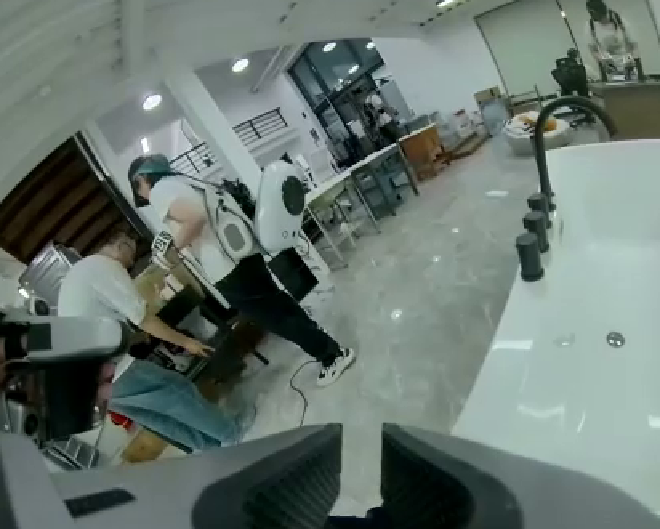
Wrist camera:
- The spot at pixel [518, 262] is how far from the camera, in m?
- roughly 1.2 m
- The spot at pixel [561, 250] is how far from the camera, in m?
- roughly 0.4 m
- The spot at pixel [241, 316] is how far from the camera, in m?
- roughly 2.2 m
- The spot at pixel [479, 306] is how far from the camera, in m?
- roughly 1.1 m
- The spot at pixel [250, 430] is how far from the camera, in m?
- roughly 1.3 m
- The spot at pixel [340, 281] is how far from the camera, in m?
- roughly 2.3 m
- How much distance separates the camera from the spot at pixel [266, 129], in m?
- roughly 7.4 m
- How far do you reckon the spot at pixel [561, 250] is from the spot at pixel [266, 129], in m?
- roughly 8.6 m
